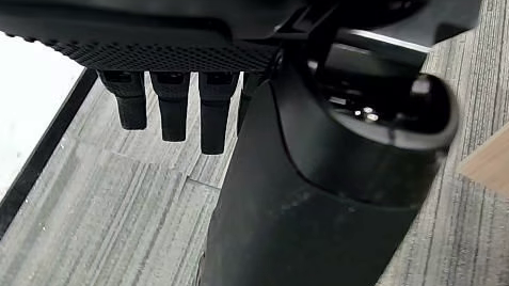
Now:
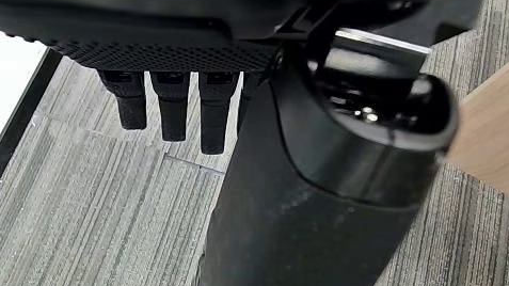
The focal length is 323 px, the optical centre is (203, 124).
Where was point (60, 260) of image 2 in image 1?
[75, 284]
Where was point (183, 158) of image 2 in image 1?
[205, 182]
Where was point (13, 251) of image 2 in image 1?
[31, 271]
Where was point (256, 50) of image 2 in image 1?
on the gripper
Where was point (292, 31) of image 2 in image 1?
on the gripper
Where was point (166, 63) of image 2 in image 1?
on the gripper
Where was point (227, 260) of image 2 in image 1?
on the gripper
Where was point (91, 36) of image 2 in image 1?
on the gripper
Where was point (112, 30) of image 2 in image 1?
on the gripper
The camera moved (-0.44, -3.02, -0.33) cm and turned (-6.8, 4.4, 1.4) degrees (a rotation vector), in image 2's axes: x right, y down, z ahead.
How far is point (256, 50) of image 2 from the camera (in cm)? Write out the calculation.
Same point in image 1: it moves with the camera, so can't triangulate
Depth by eye: about 7.6 cm
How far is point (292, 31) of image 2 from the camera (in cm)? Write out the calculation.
Same point in image 1: it moves with the camera, so can't triangulate
Depth by eye: about 6.4 cm
